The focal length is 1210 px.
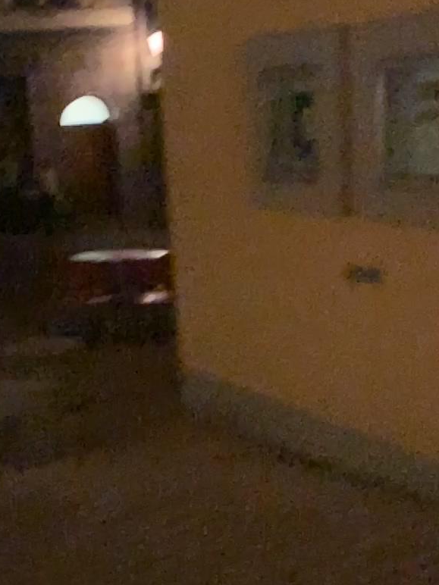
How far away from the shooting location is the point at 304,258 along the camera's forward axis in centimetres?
487

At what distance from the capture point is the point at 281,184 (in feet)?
15.9

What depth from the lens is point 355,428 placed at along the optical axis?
188 inches

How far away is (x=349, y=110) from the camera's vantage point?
173 inches

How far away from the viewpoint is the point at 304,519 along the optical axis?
453cm

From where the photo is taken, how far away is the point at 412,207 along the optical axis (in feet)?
13.9
